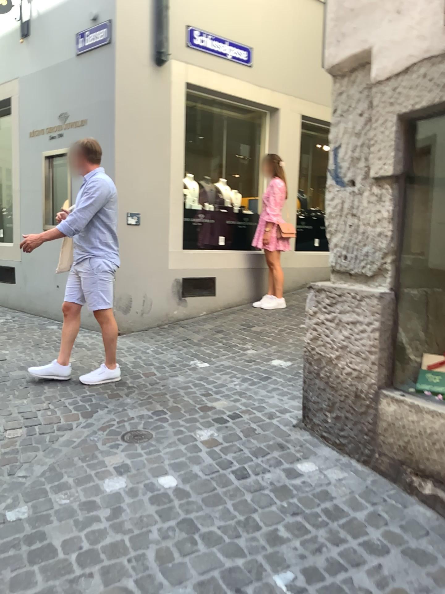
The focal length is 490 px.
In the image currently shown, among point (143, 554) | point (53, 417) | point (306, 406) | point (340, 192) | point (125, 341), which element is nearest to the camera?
point (143, 554)

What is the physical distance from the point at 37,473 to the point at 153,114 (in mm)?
3756

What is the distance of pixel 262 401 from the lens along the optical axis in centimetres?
319

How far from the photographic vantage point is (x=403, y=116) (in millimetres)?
2201

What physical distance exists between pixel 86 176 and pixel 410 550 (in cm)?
281

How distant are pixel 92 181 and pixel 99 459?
181 centimetres

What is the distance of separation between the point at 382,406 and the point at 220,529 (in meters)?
0.93

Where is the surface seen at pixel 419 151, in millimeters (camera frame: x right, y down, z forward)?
(915, -674, 2301)

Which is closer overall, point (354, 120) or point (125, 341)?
point (354, 120)

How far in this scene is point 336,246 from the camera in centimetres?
261

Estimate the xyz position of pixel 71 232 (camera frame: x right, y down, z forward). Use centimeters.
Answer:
(-103, -43, 334)

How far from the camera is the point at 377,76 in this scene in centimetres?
230

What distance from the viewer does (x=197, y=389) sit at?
135 inches

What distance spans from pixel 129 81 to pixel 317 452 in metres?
3.85

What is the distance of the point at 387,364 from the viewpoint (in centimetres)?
236

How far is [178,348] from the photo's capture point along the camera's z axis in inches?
176

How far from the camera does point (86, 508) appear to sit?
6.83 ft

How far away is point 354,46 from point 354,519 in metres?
2.19

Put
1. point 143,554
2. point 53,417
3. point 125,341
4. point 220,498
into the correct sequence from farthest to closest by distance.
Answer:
point 125,341 > point 53,417 > point 220,498 > point 143,554

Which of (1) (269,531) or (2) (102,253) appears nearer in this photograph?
(1) (269,531)

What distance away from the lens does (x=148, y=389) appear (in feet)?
11.4

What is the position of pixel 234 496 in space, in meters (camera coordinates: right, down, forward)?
(0.05, 0.89, 2.17)

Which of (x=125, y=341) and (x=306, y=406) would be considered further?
(x=125, y=341)
